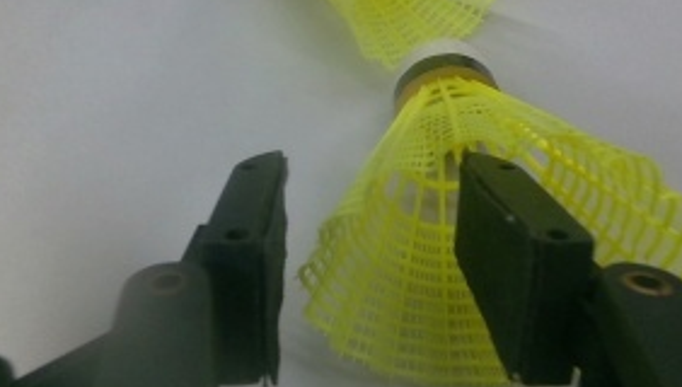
which one closer to camera, pixel (x=492, y=354) or pixel (x=117, y=56)?
Pixel (x=492, y=354).
which one closer to camera, pixel (x=325, y=105) or pixel (x=429, y=105)?
Pixel (x=429, y=105).
which one closer to camera, pixel (x=206, y=187) or pixel (x=32, y=25)?
Pixel (x=206, y=187).
How far back from the lens is pixel (x=431, y=339)?
11.7 centimeters.
Quick check: how far is pixel (x=325, y=105) from pixel (x=32, y=25)?
12.0 centimeters.
Estimate the distance that separates pixel (x=492, y=354) and pixel (x=117, y=56).
14.8 centimeters.
How far is pixel (x=431, y=339) located from pixel (x=429, y=105)?
5.1 centimeters.
